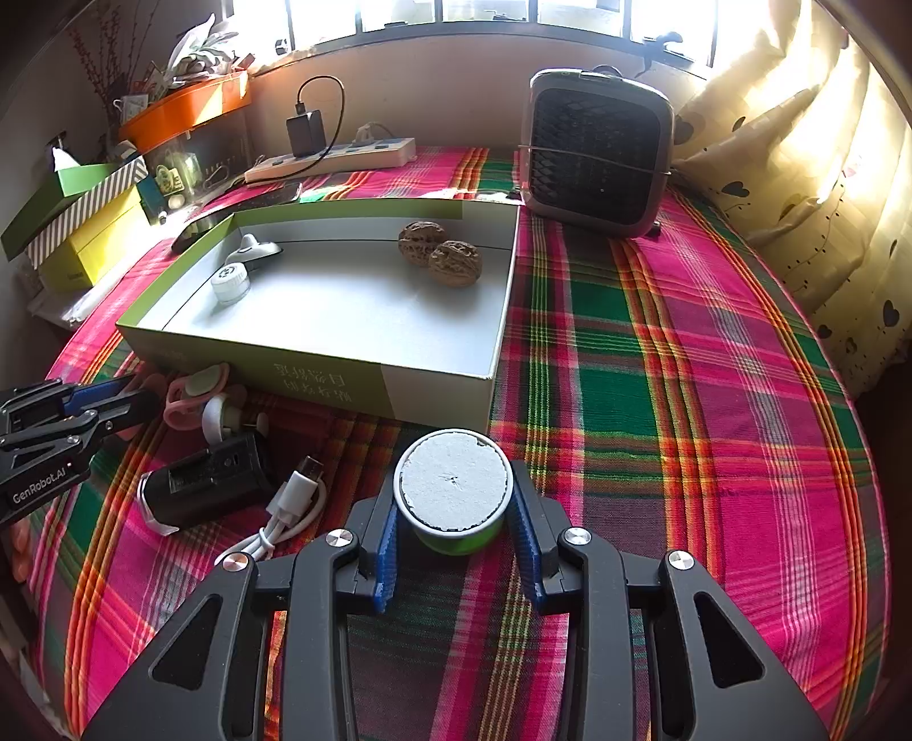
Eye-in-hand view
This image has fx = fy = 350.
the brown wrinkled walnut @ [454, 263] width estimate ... 1.2 inches
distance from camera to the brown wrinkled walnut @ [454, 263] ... 7.2 inches
